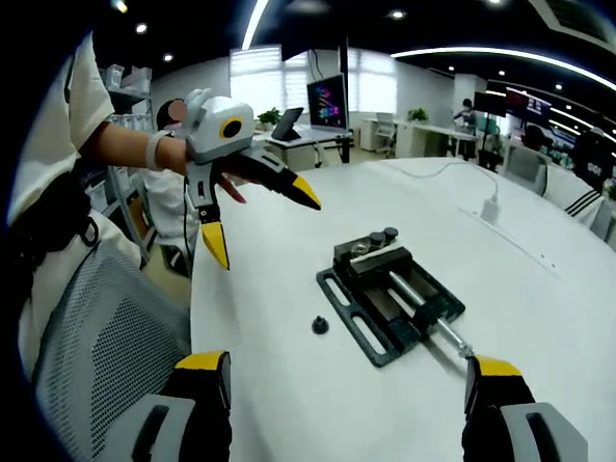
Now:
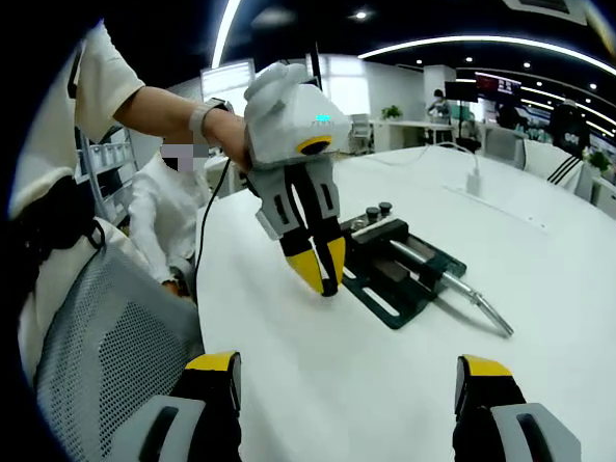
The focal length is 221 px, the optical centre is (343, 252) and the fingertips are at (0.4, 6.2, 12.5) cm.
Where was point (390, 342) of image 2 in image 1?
[373, 378]
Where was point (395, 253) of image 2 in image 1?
[392, 286]
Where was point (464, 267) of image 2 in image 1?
[463, 308]
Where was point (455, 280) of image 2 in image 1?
[449, 329]
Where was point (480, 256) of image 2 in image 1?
[482, 293]
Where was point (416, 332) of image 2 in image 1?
[400, 373]
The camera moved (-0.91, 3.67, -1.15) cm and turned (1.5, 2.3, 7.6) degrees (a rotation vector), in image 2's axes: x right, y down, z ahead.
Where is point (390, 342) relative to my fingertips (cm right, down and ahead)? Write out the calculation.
In image 1: (373, 378)
Lens distortion: too large to triangulate
Estimated depth ≈ 19.3 cm
Right of the camera ≈ 4.4 cm
Down from the camera ≈ 8.4 cm
Offset = (right, down, depth) − fingertips = (4.4, 8.4, 19.3) − (0.4, 6.2, 12.5) = (4.0, 2.2, 6.8) cm
Between the fingers? no
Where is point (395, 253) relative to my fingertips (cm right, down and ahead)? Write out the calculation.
In image 1: (392, 286)
Lens distortion: small
Corrected for the turn = (392, 286) rotated by (-1.5, -2.3, -7.6) degrees = (387, 285)
Shift in y = 285 − 253 = 32 px
Pixels from centre = 285 − 252 = 33 px
Depth = (focal length × move down − pixels from centre × move ahead) ÷ shift = (221 × 3.67 − 33 × (-1.15)) ÷ 32 = (811.07 − (-37.95)) ÷ 32 = 849.02 ÷ 32 = 26.5 cm
Right of the camera ≈ 6.4 cm
Down from the camera ≈ 0.1 cm
Offset = (right, down, depth) − fingertips = (6.4, 0.1, 26.5) − (0.4, 6.2, 12.5) = (6.0, -6.1, 14.0) cm
Between the fingers? no
